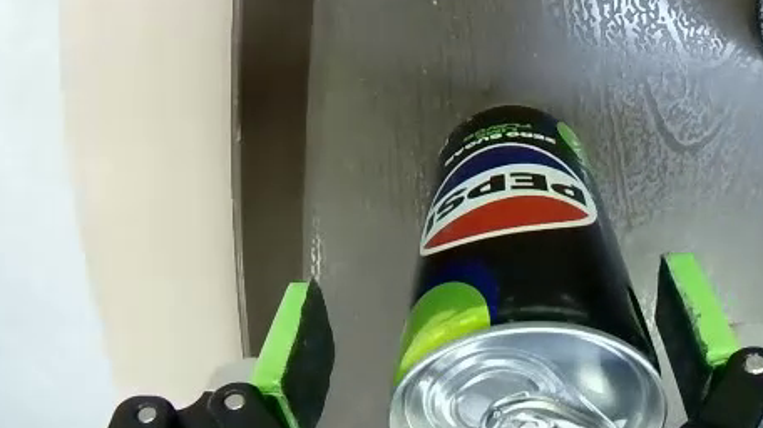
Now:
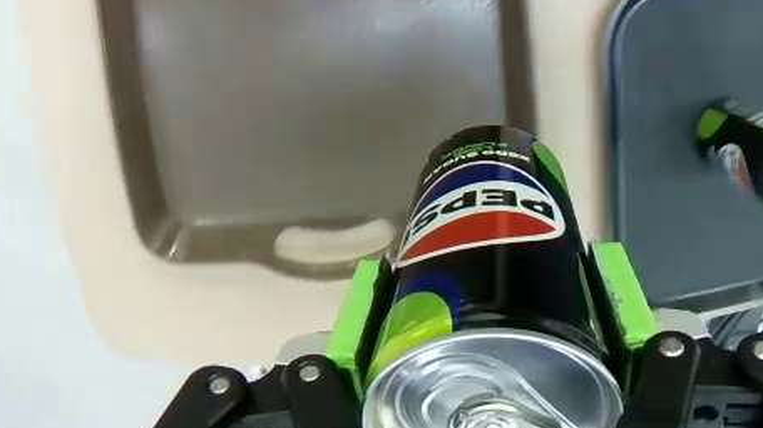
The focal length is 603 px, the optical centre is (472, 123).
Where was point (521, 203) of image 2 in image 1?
moved
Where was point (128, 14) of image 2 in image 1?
[293, 233]
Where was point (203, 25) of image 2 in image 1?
hidden
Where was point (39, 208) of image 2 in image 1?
[93, 391]
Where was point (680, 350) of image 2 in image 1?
on the gripper
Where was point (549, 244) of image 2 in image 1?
on the gripper
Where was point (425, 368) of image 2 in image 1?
moved
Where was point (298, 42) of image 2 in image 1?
hidden
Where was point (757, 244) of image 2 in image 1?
out of view
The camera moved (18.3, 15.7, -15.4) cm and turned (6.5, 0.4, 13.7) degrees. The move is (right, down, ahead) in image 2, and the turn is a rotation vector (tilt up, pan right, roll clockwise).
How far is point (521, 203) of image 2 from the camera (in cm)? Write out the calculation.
Same point in image 1: it moved, so can't triangulate
Depth ≈ 14.0 cm
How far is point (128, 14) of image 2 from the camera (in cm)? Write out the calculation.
Same point in image 1: (293, 233)
Lens distortion: too large to triangulate
Depth ≈ 36.6 cm
